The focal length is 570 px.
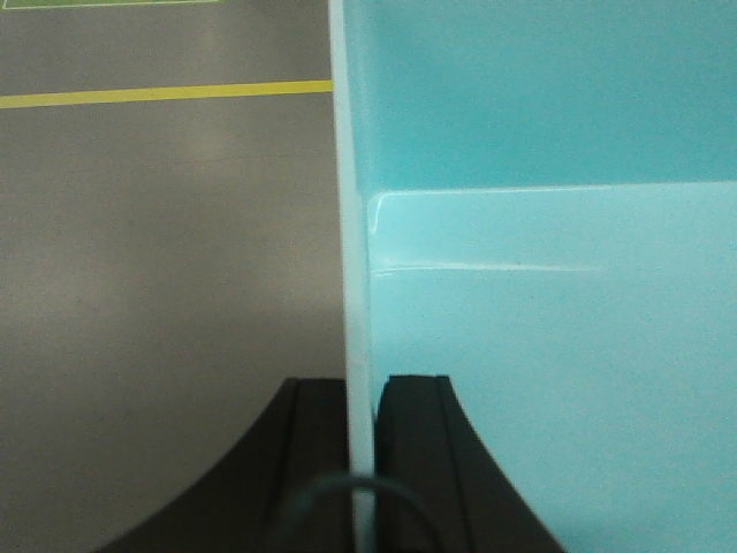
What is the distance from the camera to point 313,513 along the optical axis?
0.241ft

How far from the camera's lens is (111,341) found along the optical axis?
1305 millimetres

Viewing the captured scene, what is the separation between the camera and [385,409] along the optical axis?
94 mm

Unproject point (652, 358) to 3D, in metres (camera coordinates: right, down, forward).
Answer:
(0.111, 0.041, 0.217)

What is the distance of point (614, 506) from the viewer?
0.624ft

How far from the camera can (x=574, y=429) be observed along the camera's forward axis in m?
0.204

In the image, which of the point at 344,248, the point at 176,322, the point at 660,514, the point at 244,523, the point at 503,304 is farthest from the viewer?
the point at 176,322

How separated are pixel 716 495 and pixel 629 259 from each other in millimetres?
100

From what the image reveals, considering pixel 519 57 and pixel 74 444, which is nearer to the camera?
pixel 519 57

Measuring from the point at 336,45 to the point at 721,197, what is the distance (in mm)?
233

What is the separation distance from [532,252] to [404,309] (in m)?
0.067

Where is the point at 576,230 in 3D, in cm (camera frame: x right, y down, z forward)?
(10.3, -0.9, 27.1)

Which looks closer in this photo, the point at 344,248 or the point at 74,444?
the point at 344,248

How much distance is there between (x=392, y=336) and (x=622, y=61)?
131 mm

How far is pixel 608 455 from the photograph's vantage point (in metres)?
0.198

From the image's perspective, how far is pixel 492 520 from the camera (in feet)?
0.228

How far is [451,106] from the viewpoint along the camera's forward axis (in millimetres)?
217

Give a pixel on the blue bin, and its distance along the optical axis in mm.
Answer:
[552, 287], 249 mm
